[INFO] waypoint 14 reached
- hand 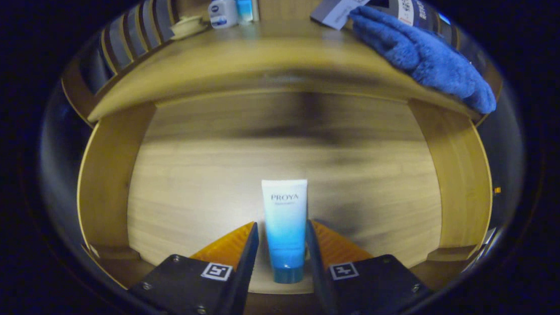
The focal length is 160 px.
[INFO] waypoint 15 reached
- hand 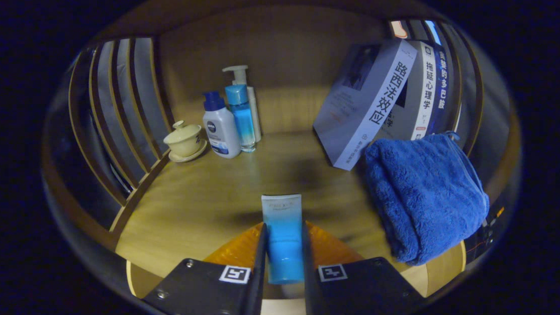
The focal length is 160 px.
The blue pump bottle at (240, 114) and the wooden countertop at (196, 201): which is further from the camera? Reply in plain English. The blue pump bottle is farther.
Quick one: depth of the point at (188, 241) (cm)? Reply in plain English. 14.5 cm, roughly.
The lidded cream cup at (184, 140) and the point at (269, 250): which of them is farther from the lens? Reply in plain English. It's the lidded cream cup at (184, 140).
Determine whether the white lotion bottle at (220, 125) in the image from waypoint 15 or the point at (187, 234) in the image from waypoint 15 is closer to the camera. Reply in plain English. The point at (187, 234) in the image from waypoint 15 is in front.
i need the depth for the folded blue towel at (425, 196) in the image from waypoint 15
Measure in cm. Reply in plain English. Depth: 9.9 cm.
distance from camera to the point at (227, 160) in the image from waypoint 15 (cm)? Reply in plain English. Its depth is about 28.8 cm.
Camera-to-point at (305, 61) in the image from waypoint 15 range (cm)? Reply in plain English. It's 26.7 cm away.
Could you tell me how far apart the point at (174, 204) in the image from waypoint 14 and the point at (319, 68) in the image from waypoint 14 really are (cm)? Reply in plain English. That's roughly 22.5 cm.
